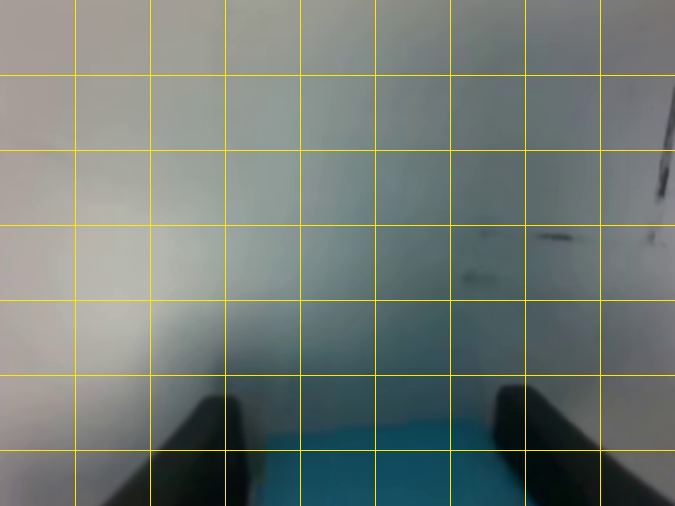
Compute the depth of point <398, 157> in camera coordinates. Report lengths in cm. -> 11.4
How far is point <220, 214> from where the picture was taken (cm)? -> 10.9
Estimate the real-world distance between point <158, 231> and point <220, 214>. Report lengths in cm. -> 1.0
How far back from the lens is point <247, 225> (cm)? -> 11.0
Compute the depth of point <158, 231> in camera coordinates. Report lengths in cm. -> 10.9
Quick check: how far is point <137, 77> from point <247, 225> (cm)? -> 2.9
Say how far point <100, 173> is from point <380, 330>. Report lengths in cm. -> 5.3
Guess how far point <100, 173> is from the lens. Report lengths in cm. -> 10.7
